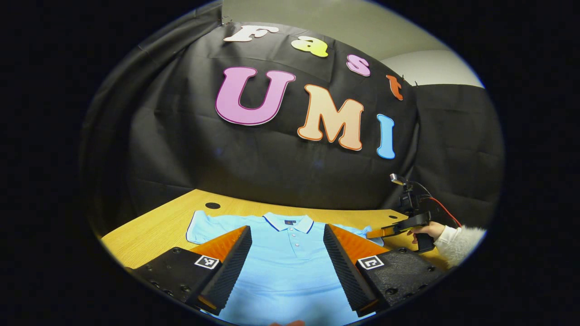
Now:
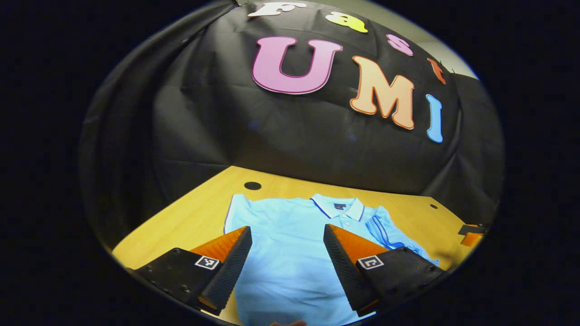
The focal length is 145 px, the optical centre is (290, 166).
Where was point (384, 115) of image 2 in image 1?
[330, 140]
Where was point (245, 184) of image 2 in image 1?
[206, 204]
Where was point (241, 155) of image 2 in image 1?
[203, 180]
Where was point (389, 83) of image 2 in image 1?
[337, 109]
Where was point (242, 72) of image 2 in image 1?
[207, 102]
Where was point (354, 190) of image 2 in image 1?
[305, 209]
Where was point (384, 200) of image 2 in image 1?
[336, 216]
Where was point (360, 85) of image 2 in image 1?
[307, 113]
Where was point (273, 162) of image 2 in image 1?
[230, 186]
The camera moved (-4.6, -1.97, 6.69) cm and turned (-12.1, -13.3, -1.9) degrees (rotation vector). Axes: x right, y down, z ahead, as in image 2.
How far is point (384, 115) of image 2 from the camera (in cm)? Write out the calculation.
Same point in image 1: (330, 140)
Lens distortion: too large to triangulate
Estimated depth ≈ 42.7 cm
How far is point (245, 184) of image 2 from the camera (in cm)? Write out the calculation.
Same point in image 1: (206, 204)
Lens distortion: too large to triangulate
Estimated depth ≈ 42.3 cm
